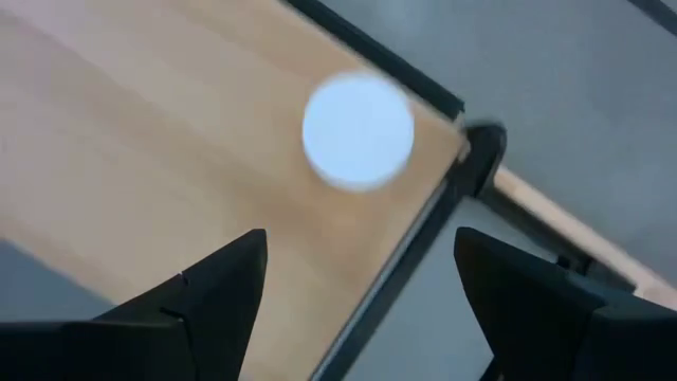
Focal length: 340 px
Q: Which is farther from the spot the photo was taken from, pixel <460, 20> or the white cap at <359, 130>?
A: pixel <460, 20>
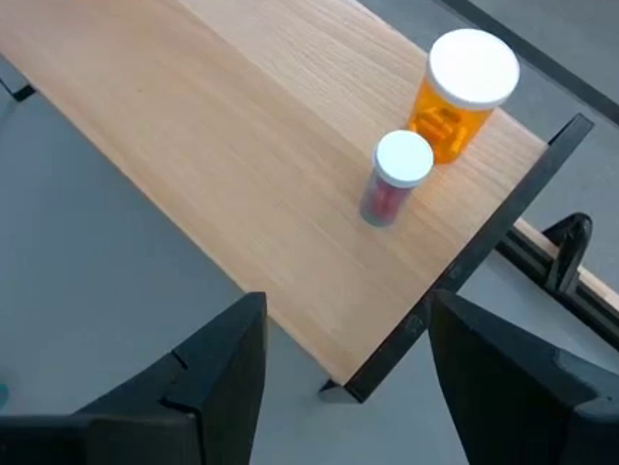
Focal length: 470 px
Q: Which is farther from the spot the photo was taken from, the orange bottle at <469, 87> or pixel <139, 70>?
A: pixel <139, 70>
